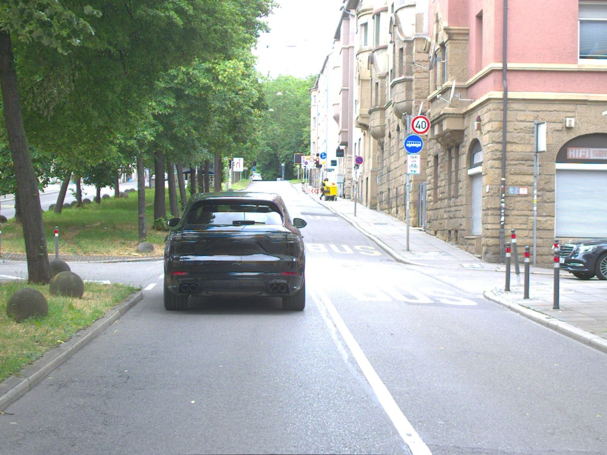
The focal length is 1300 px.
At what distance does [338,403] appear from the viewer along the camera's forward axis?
10.1 m

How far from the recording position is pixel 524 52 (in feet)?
120

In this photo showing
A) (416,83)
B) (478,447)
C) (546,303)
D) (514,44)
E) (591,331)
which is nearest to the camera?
(478,447)

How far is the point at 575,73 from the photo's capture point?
120 ft

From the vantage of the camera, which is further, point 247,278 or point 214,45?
point 214,45

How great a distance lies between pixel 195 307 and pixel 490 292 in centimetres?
855

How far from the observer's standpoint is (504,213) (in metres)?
36.6

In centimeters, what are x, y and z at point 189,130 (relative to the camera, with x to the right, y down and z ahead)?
(-318, -268, 3615)

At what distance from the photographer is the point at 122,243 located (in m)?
37.1

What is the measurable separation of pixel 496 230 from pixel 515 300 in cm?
1581

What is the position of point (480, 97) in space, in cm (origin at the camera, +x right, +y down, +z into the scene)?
(559, -409, 4129)

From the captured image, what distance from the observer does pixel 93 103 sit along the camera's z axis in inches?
849

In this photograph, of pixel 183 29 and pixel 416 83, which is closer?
pixel 183 29

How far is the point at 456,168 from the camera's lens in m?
45.4

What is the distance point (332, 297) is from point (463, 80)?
21.3 metres

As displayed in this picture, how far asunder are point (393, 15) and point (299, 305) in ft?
173

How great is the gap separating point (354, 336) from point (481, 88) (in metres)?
27.0

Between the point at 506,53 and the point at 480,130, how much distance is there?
13.8ft

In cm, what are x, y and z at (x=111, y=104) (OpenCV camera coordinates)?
(-323, -207, 2185)

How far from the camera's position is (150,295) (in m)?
20.0

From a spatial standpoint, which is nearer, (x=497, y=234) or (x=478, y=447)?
(x=478, y=447)

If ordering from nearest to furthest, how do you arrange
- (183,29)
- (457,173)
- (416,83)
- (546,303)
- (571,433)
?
(571,433) → (546,303) → (183,29) → (457,173) → (416,83)

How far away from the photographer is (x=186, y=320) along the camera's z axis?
16891 mm
